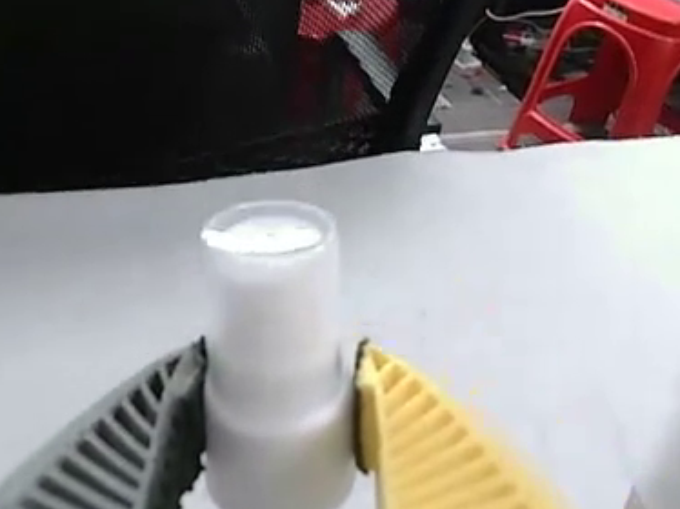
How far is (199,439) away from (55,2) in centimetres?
37.2

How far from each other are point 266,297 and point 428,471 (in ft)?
0.100

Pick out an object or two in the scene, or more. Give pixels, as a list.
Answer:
- black mesh chair (170, 11)

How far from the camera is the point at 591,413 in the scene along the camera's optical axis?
345 millimetres

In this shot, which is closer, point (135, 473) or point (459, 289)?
point (135, 473)

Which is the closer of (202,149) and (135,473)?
(135,473)

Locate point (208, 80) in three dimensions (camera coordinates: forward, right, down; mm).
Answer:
(495, -81, -106)

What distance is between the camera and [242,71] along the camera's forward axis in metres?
0.496

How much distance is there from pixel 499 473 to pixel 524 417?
9.65 inches

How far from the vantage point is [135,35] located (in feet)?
1.510

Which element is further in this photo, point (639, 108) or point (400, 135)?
point (639, 108)

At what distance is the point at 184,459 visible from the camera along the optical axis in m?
0.113

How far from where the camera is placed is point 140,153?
0.511 metres

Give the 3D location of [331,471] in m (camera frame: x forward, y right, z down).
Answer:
(0.123, -0.001, 0.032)

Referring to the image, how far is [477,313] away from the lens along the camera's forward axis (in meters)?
0.380

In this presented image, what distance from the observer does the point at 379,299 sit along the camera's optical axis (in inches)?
14.87

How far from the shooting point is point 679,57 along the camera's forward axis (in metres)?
1.416
